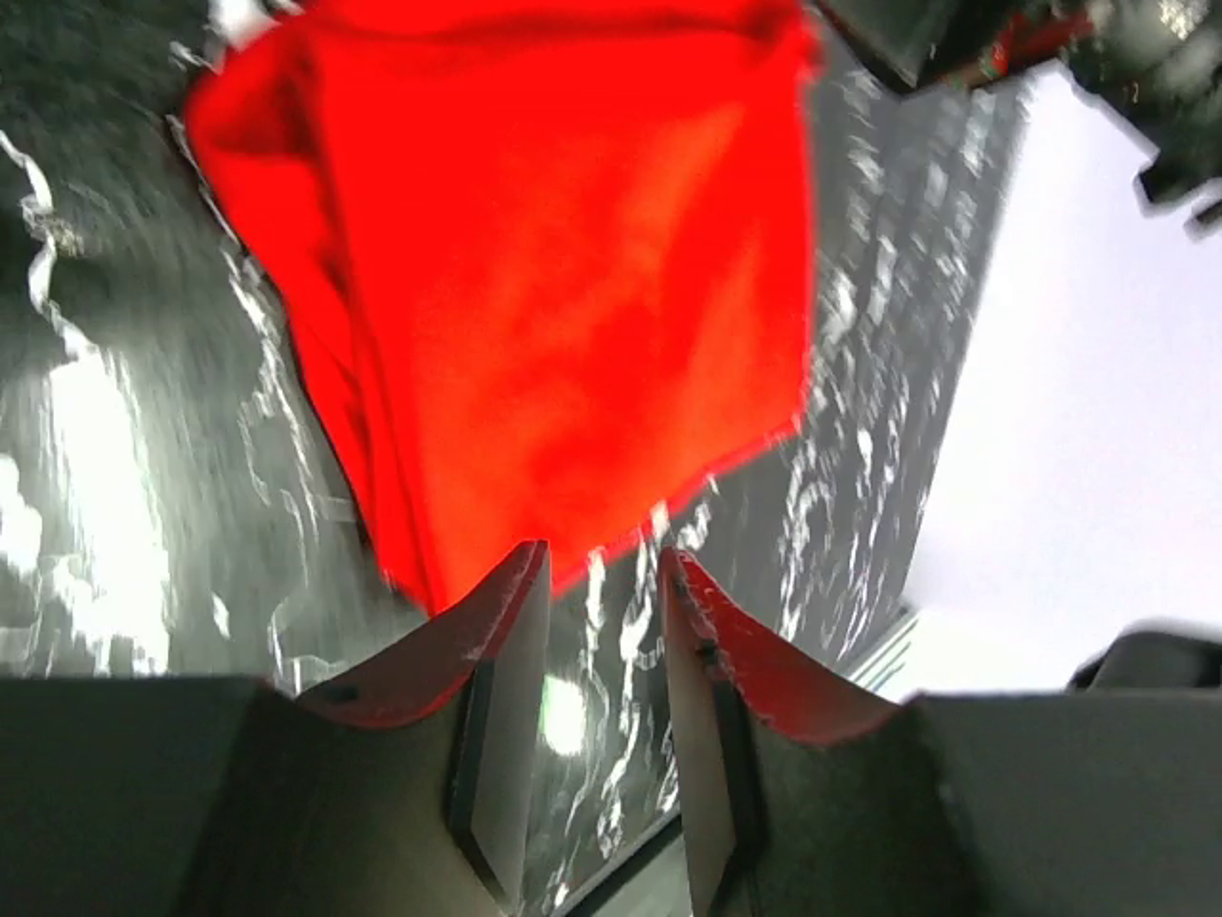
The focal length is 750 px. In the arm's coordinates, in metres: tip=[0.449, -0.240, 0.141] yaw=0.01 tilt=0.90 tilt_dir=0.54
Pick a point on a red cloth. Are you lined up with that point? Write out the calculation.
Red cloth: at (524, 214)
Going straight down, the gripper lands at: (295, 398)
Gap right in the image ~ 0.071 m
Gap up in the image ~ 0.050 m
Image right, in the arm's axes = (cos(yaw), sin(yaw)) = (cos(0.01), sin(0.01)) = (1.000, 0.010)
Image up, in the arm's axes = (-sin(yaw), cos(yaw)) = (-0.010, 1.000)
Move = gap right * image right + gap up * image up = 0.071 * (1.000, 0.010) + 0.050 * (-0.010, 1.000) = (0.070, 0.051) m
New position = tip + move = (0.449, -0.240) + (0.070, 0.051) = (0.519, -0.189) m
Distance to move = sqrt(0.070**2 + 0.051**2) = 0.087 m
Lined up (within 0.02 m)? 0.087 >= 0.02, so no
